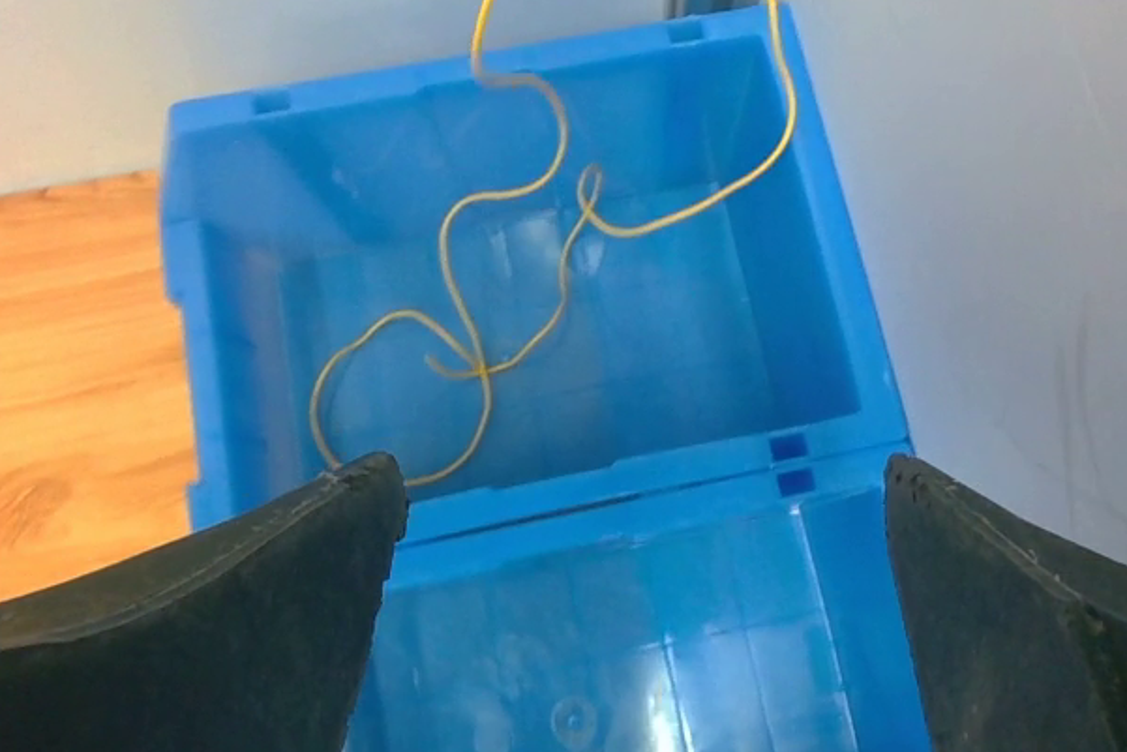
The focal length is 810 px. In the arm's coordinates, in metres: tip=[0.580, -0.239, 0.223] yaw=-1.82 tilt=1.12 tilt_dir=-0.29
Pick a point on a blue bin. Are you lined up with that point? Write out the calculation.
Blue bin: pixel (640, 672)
Where the gripper would land, going straight down: (628, 511)
Gap right in the picture ≈ 0.007 m
Gap up in the picture ≈ -0.056 m
Picture right, in the arm's axes = (cos(yaw), sin(yaw)) = (cos(-1.82), sin(-1.82)) = (-0.247, -0.969)
Picture up, in the arm's axes = (-sin(yaw), cos(yaw)) = (0.969, -0.247)
Move = gap right × picture right + gap up × picture up = 0.007 × (-0.247, -0.969) + (-0.056) × (0.969, -0.247) = (-0.056, 0.007) m
New position = tip + move = (0.580, -0.239) + (-0.056, 0.007) = (0.524, -0.232) m
Distance to move = √((-0.056)² + 0.007²) = 0.056 m
Lined up (within 0.02 m)? 0.056 ≥ 0.02, so no
